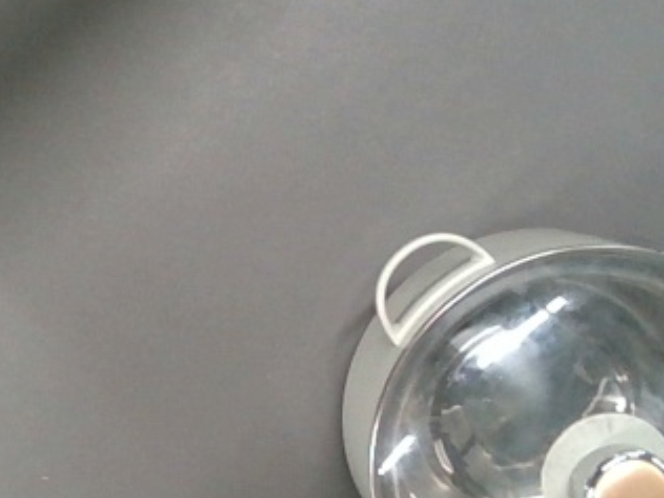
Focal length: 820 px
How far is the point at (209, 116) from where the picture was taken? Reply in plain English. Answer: Roughly 56.4 cm.
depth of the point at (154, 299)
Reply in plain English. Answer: Estimated at 56.4 cm.
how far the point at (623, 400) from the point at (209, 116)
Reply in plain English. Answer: Best guess: 34.0 cm.
